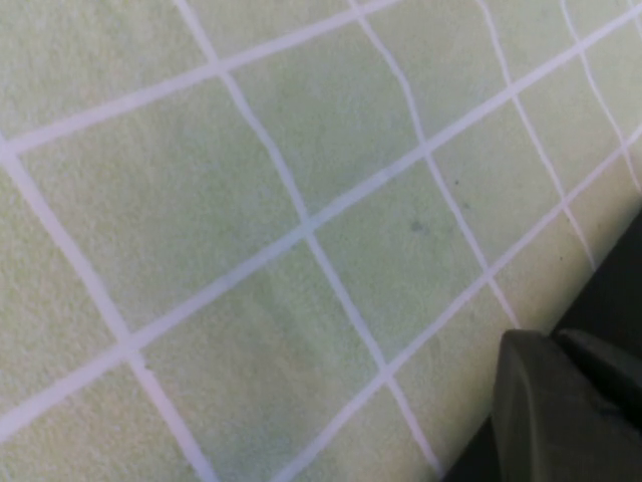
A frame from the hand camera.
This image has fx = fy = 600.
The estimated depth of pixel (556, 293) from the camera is seven inches.
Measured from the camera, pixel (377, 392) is six inches away.
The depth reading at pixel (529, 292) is seven inches.
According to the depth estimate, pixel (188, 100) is five inches from the camera.
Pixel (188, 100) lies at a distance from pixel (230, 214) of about one inch.
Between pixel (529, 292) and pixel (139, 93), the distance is five inches.
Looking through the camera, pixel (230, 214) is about five inches away.
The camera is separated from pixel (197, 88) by five inches.
